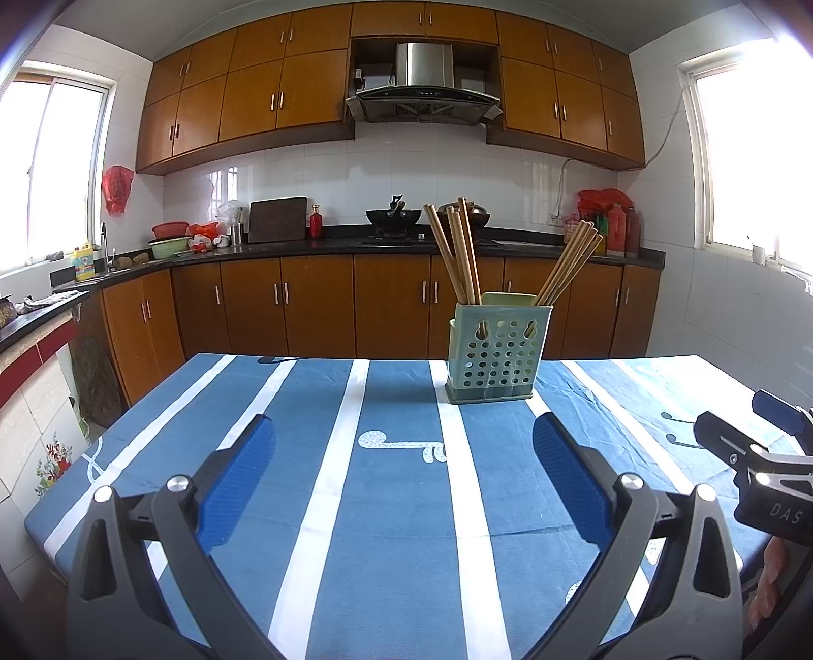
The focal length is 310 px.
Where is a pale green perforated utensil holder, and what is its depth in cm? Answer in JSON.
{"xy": [495, 337], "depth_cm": 39.8}
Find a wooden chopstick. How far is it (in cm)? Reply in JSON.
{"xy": [436, 228], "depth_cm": 32.2}
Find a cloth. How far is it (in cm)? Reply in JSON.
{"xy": [405, 523], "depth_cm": 23.6}
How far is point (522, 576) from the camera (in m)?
0.175
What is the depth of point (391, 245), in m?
1.494
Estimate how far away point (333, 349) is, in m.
1.656
